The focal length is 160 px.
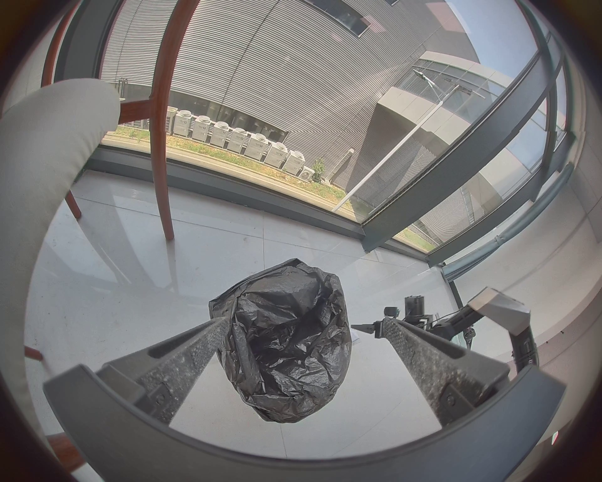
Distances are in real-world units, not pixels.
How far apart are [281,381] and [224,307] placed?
135 mm

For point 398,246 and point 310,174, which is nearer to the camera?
point 310,174

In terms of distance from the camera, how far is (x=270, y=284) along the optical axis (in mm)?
246

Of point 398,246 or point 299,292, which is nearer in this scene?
point 299,292

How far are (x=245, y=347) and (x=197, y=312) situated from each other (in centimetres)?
26.4

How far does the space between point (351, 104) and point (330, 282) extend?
57.2 cm

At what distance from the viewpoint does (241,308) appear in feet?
0.689

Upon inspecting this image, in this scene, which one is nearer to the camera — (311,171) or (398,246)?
(311,171)

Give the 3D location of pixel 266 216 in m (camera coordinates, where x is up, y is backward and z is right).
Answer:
(0.104, -0.674, -0.148)

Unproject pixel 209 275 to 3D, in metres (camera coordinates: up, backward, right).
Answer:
(-0.099, -0.428, -0.264)

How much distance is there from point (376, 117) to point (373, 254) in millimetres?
801

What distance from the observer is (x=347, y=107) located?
447 millimetres

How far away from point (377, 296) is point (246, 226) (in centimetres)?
75.0

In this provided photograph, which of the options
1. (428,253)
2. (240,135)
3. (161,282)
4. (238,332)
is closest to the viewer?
(238,332)

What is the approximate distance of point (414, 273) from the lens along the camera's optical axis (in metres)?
1.319

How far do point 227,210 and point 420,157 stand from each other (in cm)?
91.3

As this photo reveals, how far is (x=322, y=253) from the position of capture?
751 mm

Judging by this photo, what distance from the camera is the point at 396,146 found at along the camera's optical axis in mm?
582

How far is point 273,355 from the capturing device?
24.3 cm

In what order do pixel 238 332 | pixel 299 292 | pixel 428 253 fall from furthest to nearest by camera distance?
pixel 428 253, pixel 299 292, pixel 238 332

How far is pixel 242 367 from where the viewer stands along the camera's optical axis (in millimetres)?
171

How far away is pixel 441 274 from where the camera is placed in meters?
2.081

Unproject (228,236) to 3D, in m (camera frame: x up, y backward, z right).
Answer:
(0.016, -0.529, -0.247)
